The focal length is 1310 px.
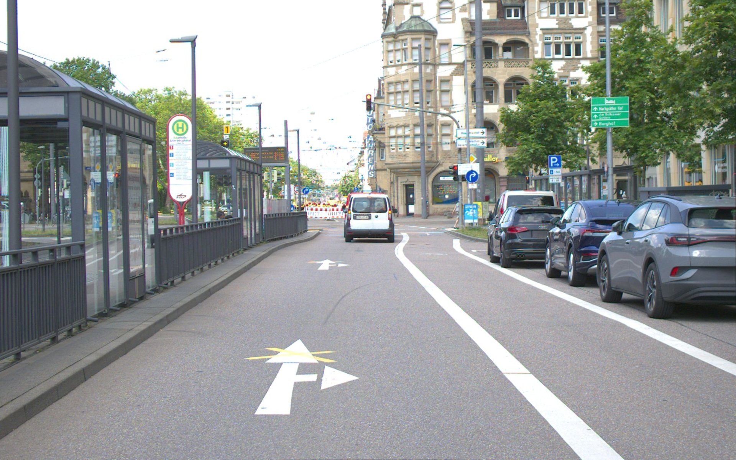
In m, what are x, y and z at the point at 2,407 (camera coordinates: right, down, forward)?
(-2.47, 1.23, 8.92)

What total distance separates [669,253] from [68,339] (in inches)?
310

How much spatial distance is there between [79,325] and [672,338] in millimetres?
6475

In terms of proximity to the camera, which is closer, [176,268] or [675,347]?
[675,347]

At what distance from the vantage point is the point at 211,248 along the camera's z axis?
25035 mm

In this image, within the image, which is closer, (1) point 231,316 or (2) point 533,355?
(2) point 533,355

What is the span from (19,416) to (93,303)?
5332mm

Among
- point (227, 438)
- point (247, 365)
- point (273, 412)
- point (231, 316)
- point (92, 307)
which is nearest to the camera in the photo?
point (227, 438)

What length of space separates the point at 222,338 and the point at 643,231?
6.95 metres

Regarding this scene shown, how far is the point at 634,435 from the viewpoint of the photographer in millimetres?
8593

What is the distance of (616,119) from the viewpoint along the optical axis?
116 ft

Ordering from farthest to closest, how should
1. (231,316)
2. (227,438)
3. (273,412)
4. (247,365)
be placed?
1. (231,316)
2. (247,365)
3. (273,412)
4. (227,438)

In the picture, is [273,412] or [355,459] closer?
[355,459]

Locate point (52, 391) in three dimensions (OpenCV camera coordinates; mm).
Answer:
(-2336, 1234, 9808)

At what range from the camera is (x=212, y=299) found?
19.6 m

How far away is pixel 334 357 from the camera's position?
42.4 feet

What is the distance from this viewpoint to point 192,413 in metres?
9.45

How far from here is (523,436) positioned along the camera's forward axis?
8.59m

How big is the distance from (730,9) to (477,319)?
1283cm

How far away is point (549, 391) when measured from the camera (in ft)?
34.6

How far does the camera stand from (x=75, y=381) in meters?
10.3

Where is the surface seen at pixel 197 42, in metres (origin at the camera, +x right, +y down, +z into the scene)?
(-3.30, -3.57, 25.86)

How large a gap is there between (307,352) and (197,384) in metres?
2.43
